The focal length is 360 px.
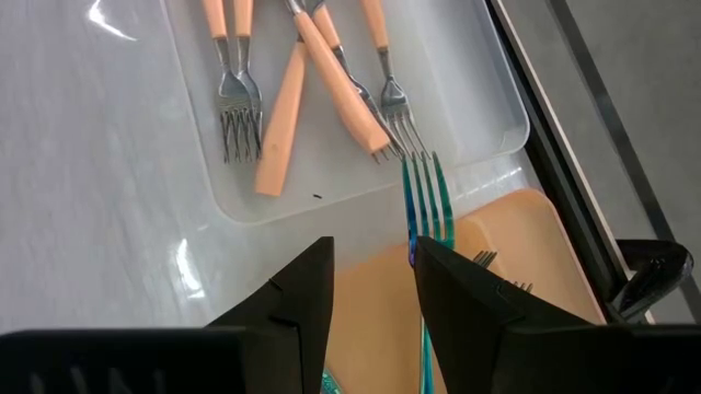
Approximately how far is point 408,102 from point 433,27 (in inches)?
2.55

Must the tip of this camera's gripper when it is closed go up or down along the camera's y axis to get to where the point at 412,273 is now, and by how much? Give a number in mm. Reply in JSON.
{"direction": "down", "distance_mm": 35}

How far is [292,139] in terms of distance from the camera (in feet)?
0.83

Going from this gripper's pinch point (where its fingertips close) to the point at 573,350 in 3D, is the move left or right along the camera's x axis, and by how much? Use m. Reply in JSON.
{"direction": "right", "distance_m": 0.019}

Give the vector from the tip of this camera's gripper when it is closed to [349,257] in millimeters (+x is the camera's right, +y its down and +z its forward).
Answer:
(-10, 24, 139)

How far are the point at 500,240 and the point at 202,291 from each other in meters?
0.20

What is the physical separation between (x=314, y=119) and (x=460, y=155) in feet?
0.37

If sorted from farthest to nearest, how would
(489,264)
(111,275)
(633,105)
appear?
(633,105) > (489,264) > (111,275)

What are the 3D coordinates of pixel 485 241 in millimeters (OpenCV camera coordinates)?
(100, 33, 262)

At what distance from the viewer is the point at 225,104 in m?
0.24

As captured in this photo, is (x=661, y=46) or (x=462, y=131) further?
(x=661, y=46)

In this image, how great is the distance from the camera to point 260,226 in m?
0.24

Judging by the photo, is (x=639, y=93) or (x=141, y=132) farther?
(x=639, y=93)

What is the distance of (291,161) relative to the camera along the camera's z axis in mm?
251

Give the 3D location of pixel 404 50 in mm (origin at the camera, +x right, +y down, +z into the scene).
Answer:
(43, -113, 276)

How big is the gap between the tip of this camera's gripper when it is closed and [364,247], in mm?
143

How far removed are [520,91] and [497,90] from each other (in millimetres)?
60

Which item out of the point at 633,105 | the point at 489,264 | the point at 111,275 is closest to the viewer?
the point at 111,275

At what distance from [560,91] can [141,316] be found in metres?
1.50

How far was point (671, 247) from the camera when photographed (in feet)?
0.90

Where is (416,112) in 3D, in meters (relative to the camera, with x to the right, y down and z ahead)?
(0.051, -0.064, 0.270)

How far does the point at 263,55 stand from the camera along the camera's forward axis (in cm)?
25.6

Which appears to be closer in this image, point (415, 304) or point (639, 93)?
point (415, 304)

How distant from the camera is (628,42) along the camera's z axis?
1.44 m

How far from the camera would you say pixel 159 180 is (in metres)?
0.23

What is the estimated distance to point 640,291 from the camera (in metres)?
0.26

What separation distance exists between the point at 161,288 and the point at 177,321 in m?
0.02
